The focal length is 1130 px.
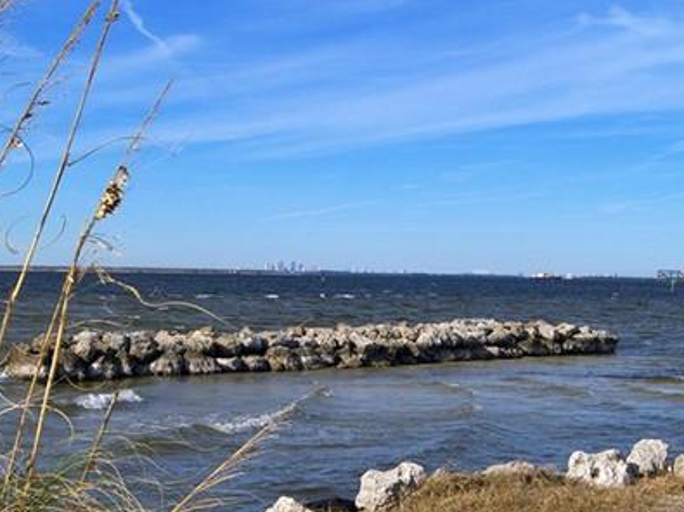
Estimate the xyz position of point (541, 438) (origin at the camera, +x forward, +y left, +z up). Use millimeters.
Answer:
(15392, -2715, -2503)

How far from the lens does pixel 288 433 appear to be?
1499 cm

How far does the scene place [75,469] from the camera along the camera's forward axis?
275 cm

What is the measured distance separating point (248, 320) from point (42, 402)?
42.7 m

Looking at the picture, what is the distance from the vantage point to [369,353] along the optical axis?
30.1 m

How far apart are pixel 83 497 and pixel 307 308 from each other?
186ft

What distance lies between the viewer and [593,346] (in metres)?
36.1

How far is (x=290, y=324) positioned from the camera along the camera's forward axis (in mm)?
43031

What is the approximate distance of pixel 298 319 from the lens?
47.4m

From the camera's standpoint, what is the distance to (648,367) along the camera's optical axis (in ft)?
95.7

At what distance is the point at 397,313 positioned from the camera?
187 ft

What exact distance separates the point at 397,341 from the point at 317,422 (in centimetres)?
1501

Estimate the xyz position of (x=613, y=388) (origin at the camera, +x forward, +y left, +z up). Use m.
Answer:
(23.31, -5.58, -2.74)

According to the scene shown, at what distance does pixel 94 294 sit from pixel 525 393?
1974 centimetres

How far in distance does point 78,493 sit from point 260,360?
25.5m

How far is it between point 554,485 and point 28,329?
29.8 metres

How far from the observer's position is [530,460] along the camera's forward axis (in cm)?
1308

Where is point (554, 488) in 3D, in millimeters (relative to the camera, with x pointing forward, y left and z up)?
(8765, -1661, -1821)
